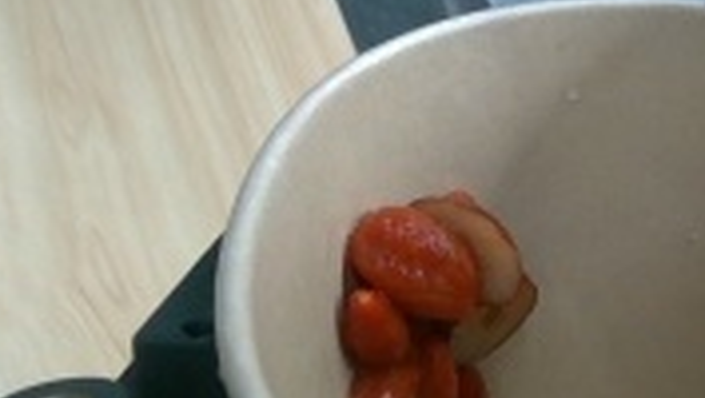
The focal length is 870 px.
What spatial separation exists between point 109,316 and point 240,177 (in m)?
0.099

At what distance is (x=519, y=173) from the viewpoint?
11.3cm

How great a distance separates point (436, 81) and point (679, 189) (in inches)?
1.56

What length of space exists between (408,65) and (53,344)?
0.936 ft

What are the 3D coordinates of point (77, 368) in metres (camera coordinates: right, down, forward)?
(-0.099, 0.063, 0.348)

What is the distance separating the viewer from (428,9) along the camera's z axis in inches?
68.74

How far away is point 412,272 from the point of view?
9.3 cm

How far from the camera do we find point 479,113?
0.103 m

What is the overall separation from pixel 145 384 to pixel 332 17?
0.475 meters

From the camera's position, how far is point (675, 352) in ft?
0.420

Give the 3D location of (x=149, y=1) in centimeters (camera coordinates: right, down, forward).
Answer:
(-9.7, -9.8, 45.4)

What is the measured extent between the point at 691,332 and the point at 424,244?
0.055m

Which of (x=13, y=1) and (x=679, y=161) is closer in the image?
(x=679, y=161)

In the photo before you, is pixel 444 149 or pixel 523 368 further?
pixel 523 368

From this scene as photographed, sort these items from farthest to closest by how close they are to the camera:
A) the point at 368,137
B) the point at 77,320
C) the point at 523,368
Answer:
1. the point at 77,320
2. the point at 523,368
3. the point at 368,137

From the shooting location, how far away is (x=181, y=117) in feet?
1.420

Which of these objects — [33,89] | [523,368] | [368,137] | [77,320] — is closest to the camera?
[368,137]

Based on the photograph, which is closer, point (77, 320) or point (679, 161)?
point (679, 161)

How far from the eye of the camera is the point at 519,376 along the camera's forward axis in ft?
0.432

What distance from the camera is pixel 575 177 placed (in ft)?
0.377

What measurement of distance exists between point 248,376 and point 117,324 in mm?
312

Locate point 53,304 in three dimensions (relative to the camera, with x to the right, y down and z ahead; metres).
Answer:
(-0.109, 0.040, 0.355)

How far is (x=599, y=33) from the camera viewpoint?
100 mm
